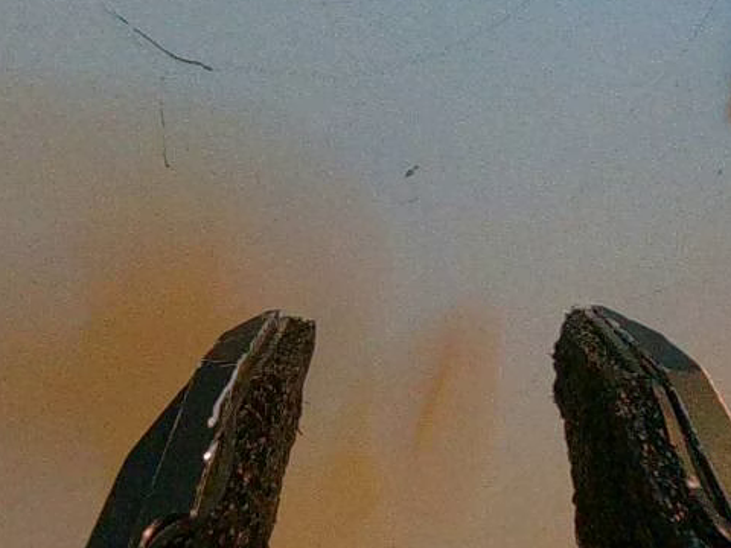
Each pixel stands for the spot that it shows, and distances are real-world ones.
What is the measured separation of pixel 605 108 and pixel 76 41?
10.0 centimetres

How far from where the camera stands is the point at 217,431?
0.246 ft

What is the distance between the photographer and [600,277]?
0.141 m

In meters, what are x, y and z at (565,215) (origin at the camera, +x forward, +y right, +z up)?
(0.133, 0.043, 0.013)

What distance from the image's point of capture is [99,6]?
99 mm

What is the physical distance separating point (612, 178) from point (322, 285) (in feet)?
0.218

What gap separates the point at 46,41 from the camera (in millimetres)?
99

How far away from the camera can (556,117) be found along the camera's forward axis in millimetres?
125

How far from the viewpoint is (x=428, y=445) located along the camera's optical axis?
0.468ft

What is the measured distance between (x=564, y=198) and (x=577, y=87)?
23mm

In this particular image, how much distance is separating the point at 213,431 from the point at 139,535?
0.014 m

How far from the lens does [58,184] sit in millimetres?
107

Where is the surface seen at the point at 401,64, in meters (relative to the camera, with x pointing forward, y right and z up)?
(0.114, 0.007, 0.039)

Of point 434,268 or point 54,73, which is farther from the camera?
point 434,268

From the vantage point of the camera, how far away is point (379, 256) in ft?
0.410

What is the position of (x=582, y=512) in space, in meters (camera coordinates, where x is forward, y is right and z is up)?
(0.096, 0.033, -0.037)

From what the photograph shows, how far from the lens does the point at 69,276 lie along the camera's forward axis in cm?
11.2

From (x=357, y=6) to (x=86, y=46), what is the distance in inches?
1.82

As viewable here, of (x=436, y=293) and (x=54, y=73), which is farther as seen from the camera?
(x=436, y=293)

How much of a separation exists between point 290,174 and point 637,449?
74 millimetres
